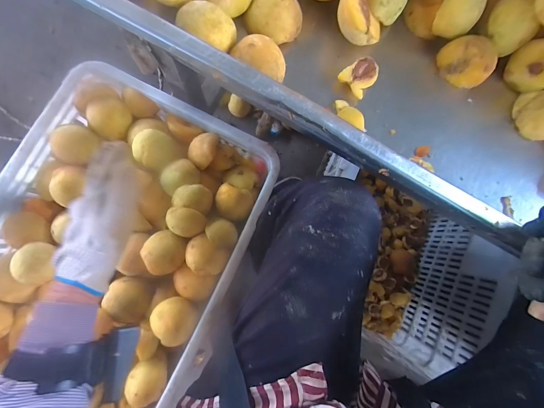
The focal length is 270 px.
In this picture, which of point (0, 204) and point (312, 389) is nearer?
point (312, 389)

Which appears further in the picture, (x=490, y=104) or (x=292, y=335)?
(x=490, y=104)

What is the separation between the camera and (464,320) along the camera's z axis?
18.81 inches

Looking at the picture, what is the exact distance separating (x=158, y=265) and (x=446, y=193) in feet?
1.24

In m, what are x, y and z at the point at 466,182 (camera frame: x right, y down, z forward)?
(0.235, -0.026, 0.329)

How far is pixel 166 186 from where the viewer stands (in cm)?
41.5

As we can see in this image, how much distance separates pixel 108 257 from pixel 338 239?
0.23 metres

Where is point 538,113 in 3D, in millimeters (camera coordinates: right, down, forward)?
(322, -110, 329)

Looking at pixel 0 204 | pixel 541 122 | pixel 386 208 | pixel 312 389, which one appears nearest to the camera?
pixel 312 389

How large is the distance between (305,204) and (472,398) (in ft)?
1.11

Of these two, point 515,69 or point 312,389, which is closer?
point 312,389

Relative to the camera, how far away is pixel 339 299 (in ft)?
0.90

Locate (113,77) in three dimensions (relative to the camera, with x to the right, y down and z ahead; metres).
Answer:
(-0.251, -0.200, 0.429)

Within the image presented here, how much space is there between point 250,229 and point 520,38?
405mm

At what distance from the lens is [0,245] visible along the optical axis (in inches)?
16.16

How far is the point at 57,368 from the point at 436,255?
665mm

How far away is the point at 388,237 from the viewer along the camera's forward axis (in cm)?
68.0

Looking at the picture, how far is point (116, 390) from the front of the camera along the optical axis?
27.0 centimetres

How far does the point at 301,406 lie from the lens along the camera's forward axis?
26.6 centimetres

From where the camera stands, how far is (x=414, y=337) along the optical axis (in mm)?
578

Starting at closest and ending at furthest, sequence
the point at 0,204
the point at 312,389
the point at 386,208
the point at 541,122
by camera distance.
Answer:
the point at 312,389, the point at 541,122, the point at 0,204, the point at 386,208

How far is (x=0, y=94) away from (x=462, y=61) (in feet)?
3.12

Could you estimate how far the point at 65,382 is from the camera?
236 mm
